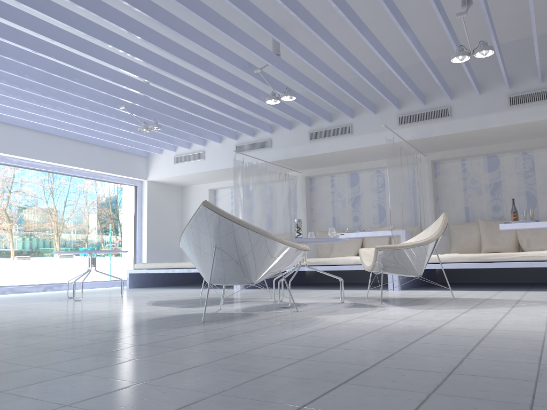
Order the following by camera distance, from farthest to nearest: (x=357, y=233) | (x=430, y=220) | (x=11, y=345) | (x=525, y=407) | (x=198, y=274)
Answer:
1. (x=198, y=274)
2. (x=430, y=220)
3. (x=357, y=233)
4. (x=11, y=345)
5. (x=525, y=407)

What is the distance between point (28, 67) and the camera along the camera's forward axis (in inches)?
208

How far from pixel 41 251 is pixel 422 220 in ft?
22.8

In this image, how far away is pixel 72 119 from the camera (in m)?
6.96

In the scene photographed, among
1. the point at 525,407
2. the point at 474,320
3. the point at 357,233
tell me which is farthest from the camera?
the point at 357,233

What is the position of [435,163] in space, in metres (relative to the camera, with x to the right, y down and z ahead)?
(2.57, -0.66, 7.54)

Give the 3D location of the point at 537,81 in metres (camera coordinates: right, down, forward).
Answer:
(3.24, -1.52, 5.82)

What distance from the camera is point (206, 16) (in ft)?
13.6

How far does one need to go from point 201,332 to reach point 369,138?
5051mm

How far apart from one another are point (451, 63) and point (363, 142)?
1.56 metres

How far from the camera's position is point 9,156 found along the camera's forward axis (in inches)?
273

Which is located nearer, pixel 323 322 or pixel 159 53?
pixel 323 322

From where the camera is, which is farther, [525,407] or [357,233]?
[357,233]

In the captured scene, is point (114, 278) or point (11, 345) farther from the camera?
point (114, 278)

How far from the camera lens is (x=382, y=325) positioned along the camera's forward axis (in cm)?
254

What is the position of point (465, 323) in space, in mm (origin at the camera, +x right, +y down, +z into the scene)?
(1022, 635, 2529)

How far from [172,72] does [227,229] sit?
2.89 metres

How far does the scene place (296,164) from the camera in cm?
802

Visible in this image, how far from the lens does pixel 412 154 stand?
670 cm

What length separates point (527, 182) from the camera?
6.84m

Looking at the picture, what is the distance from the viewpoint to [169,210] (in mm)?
9574

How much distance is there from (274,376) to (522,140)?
6.53 meters

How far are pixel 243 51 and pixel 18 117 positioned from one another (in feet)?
10.8
